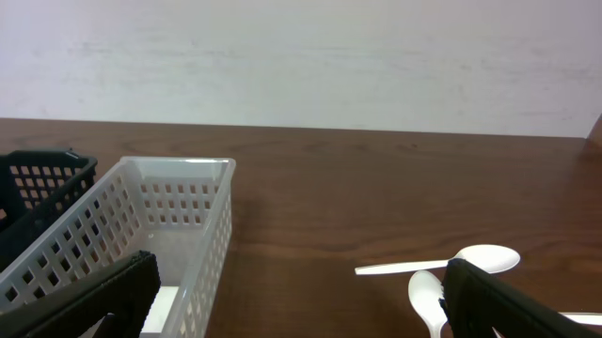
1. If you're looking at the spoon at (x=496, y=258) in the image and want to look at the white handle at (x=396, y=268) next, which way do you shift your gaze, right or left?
left
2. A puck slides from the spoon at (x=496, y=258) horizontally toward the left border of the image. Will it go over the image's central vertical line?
yes
